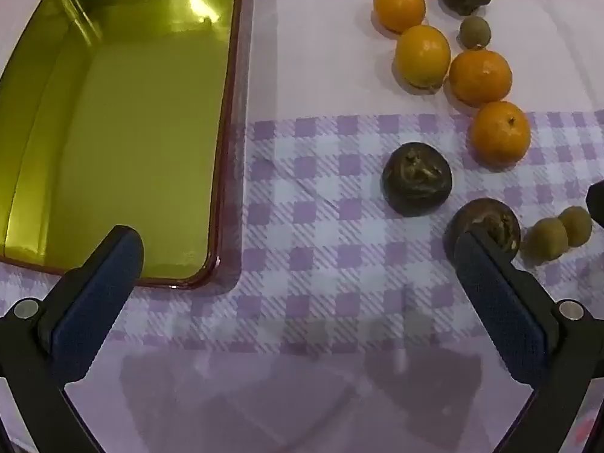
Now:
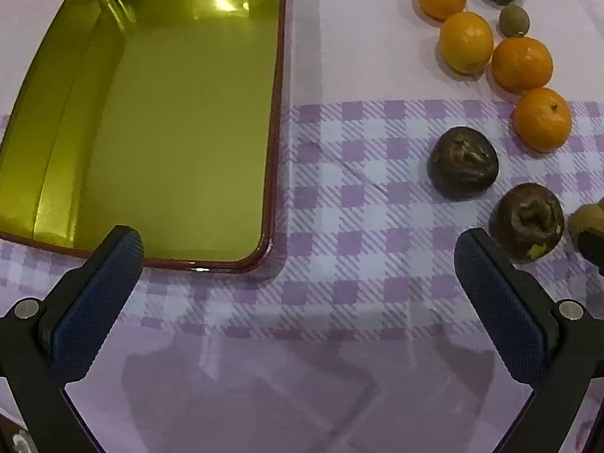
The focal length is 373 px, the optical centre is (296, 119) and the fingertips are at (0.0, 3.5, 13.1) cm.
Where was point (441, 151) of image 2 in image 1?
[393, 167]
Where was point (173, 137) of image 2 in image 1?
[134, 153]
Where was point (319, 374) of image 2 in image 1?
[272, 387]
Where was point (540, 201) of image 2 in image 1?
[494, 217]
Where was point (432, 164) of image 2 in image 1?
[384, 180]
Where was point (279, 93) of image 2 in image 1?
[229, 110]
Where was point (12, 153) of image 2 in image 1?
out of view
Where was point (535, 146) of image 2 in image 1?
[491, 160]
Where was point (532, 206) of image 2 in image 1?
[485, 222]
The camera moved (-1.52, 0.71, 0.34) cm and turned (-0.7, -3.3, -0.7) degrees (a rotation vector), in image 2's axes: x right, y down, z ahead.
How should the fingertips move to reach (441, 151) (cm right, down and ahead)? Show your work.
In image 1: (393, 167)
Lens distortion: too large to triangulate
Depth ~ 18.7 cm
Right of the camera ~ 7.7 cm
Down from the camera ~ 1.7 cm
Offset = (right, down, depth) - fingertips = (7.7, 1.7, 18.7) - (0.0, 3.5, 13.1) = (7.7, -1.8, 5.6) cm
Between the fingers? no
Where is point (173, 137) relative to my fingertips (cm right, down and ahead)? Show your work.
In image 1: (134, 153)
Lens distortion: too large to triangulate
Depth ~ 22.5 cm
Right of the camera ~ -7.8 cm
Down from the camera ~ 1.1 cm
Offset = (right, down, depth) - fingertips = (-7.8, 1.1, 22.5) - (0.0, 3.5, 13.1) = (-7.8, -2.4, 9.4) cm
Between the fingers? no
